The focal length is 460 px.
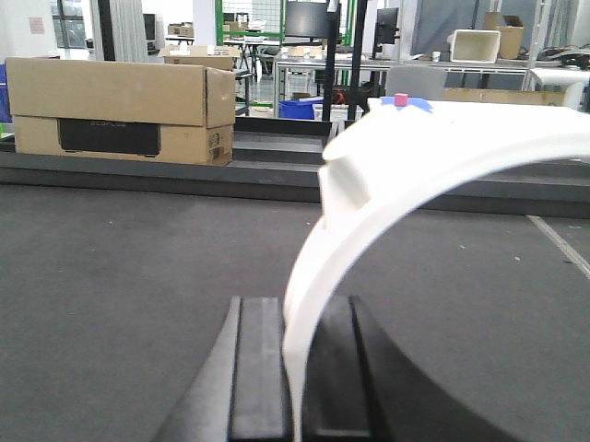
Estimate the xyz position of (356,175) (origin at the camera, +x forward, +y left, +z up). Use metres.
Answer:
(0.090, -0.012, 0.006)

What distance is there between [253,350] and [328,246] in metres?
0.03

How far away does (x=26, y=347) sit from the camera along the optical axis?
0.58m

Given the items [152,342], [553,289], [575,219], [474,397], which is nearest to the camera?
[474,397]

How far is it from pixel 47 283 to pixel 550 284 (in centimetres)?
80.1

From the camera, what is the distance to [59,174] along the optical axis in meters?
1.10

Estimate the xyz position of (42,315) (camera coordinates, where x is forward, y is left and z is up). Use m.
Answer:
(0.646, 0.353, -0.154)

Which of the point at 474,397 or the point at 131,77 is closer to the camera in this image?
the point at 474,397

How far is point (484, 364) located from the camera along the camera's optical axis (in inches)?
22.42

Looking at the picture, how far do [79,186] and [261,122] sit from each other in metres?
0.80

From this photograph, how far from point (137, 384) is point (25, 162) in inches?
31.37

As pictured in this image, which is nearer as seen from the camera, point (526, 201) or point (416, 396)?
point (416, 396)

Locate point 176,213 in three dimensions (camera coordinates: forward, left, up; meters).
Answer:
(0.976, 0.251, -0.016)

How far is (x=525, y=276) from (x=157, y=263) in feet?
2.03

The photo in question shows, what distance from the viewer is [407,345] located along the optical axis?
597mm

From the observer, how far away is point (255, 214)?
975 millimetres

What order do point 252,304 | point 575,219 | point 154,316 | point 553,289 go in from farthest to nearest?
1. point 575,219
2. point 553,289
3. point 154,316
4. point 252,304

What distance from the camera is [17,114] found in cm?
106.5

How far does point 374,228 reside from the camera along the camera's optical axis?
83 millimetres

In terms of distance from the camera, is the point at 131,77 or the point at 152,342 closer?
the point at 152,342

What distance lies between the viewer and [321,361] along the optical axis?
89 millimetres

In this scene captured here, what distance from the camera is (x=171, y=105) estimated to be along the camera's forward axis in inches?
40.21

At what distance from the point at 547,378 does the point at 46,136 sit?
1.11 m
